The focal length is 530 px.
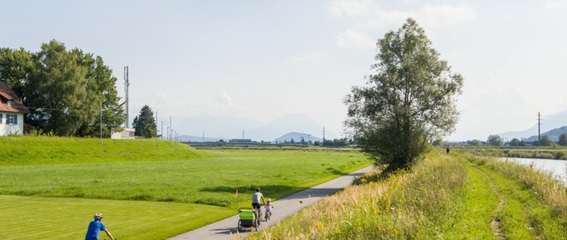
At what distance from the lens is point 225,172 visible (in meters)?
58.5

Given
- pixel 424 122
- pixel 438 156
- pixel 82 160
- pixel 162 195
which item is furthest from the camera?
pixel 82 160

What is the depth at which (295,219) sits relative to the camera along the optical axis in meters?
19.2

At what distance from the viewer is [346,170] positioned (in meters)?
69.2

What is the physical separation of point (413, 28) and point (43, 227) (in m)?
36.5

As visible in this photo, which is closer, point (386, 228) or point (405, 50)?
point (386, 228)

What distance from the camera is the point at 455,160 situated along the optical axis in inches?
1922

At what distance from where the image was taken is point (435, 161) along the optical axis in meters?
44.7

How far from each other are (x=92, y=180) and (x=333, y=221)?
36.1 meters

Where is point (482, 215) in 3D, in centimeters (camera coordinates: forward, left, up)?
(2109, -779, -374)

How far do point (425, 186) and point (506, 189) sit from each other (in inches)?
576

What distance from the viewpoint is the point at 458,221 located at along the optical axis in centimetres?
1747

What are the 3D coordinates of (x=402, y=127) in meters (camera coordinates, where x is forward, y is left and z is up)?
(47.62, -10.65, -0.68)

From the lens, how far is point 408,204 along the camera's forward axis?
17.7m

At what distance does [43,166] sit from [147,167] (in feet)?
39.1

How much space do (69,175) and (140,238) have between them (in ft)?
105

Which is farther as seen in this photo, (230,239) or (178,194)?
(178,194)

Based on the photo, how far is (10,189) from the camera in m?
38.7

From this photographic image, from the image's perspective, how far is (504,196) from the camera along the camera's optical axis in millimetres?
29933

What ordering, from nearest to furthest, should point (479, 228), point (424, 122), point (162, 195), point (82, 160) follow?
point (479, 228) < point (162, 195) < point (424, 122) < point (82, 160)

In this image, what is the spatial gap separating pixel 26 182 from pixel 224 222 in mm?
24887

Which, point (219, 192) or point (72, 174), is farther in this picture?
point (72, 174)

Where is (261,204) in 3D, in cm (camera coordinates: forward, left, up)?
(2488, 104, -394)
